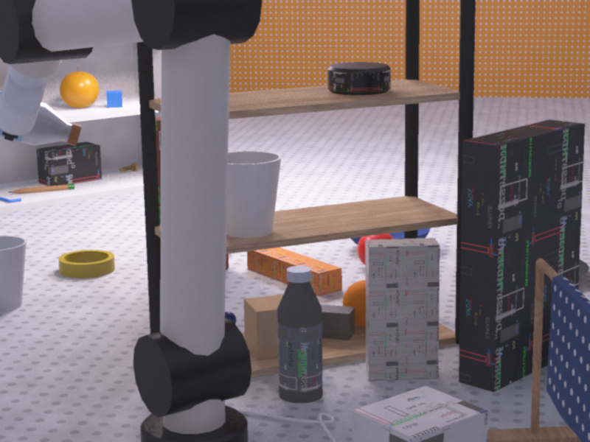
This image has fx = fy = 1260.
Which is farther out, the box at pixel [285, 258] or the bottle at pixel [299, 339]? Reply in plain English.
The box is more distant.
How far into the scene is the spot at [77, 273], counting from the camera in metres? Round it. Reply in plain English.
It's about 2.1 meters away.
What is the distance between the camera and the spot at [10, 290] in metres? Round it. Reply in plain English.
Close to 1.9 meters.
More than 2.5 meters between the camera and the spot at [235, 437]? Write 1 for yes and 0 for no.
0
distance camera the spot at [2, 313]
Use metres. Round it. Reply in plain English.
Somewhere near 1.9 meters.
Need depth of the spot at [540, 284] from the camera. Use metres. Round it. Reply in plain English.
That's 1.4 meters.
